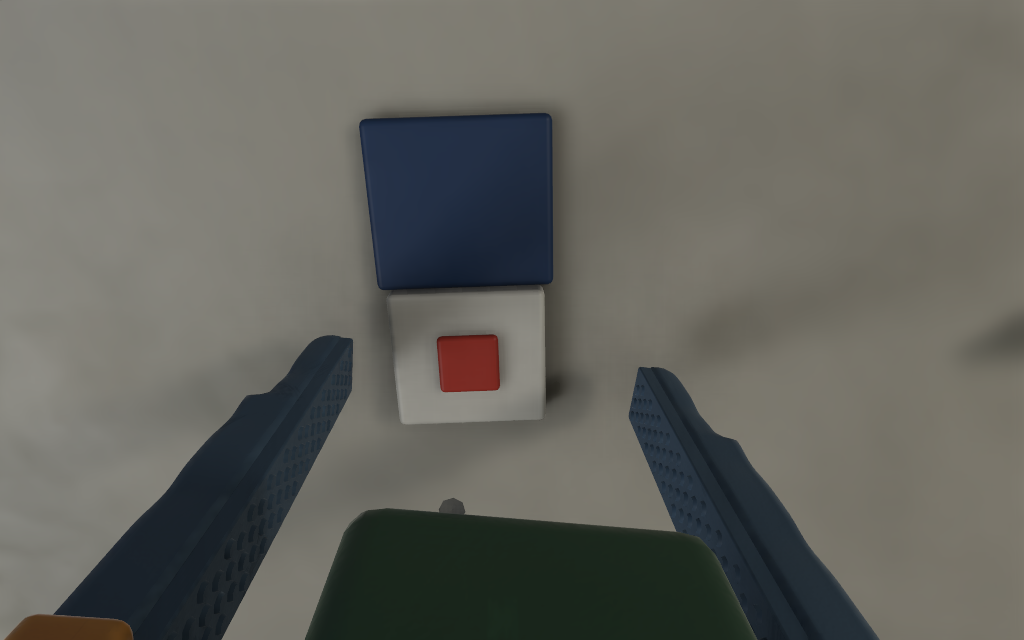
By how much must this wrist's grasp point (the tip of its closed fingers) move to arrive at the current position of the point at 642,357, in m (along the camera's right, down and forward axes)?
(0.046, -0.005, 0.017)

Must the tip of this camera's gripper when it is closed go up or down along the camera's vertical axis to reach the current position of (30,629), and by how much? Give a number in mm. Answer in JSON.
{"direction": "down", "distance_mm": 18}

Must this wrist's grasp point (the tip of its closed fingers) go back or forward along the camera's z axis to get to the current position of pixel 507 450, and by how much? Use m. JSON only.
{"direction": "forward", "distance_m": 0.028}

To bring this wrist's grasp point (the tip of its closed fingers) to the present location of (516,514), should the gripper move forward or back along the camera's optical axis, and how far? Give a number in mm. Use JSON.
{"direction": "forward", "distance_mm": 37}

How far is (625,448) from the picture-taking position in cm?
19.6

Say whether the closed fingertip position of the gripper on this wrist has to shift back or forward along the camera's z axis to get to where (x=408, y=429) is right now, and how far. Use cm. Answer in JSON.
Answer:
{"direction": "forward", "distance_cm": 2.4}

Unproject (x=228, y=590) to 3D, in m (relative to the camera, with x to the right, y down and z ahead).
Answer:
(-0.044, 0.042, 0.090)

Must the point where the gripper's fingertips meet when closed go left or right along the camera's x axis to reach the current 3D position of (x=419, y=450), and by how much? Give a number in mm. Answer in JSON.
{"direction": "left", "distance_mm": 26}

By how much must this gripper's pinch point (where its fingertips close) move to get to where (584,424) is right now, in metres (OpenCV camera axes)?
(0.029, 0.018, 0.025)

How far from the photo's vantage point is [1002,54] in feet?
0.51

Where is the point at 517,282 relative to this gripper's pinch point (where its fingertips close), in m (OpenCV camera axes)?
(0.007, -0.028, 0.002)

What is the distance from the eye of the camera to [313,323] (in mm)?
178

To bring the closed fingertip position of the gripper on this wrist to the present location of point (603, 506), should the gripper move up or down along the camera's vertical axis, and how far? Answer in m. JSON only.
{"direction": "down", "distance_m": 0.049}

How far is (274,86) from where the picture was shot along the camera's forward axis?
15.5cm

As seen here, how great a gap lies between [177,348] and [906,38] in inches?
8.91

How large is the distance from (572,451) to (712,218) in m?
0.09

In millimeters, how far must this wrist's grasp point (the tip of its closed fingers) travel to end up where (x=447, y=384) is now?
15

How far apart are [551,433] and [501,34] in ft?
0.40

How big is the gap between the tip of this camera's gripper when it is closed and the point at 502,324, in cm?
1.6

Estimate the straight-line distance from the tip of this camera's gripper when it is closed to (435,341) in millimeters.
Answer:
21
